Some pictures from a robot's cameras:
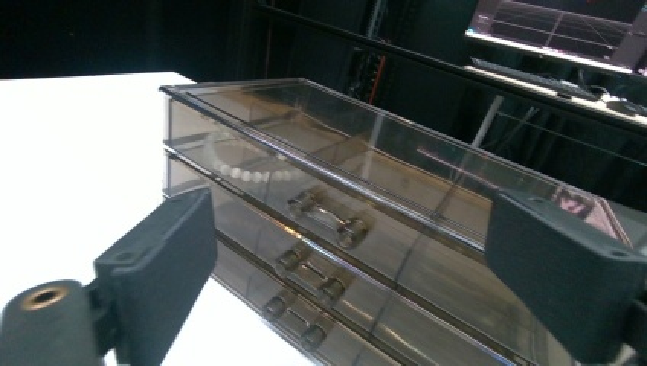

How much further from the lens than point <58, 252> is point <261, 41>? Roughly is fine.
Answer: ~48 inches
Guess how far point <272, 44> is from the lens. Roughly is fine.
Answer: ~57 inches
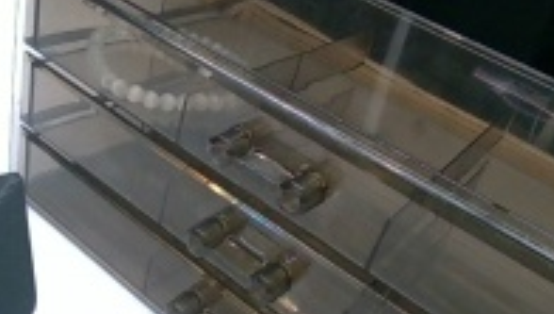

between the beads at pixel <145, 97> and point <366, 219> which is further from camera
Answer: The beads at pixel <145, 97>
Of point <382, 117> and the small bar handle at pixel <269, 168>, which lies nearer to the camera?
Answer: The small bar handle at pixel <269, 168>
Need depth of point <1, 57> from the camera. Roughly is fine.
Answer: ~14 inches
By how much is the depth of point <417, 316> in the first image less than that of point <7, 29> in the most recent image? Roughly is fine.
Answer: 10 inches
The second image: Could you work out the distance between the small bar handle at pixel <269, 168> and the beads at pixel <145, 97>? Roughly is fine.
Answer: ~2 inches
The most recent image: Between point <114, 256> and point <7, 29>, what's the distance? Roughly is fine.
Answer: ~9 inches
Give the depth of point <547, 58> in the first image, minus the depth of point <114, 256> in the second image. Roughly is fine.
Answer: 42 inches
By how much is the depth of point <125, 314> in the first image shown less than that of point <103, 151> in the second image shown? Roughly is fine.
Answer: 6 inches
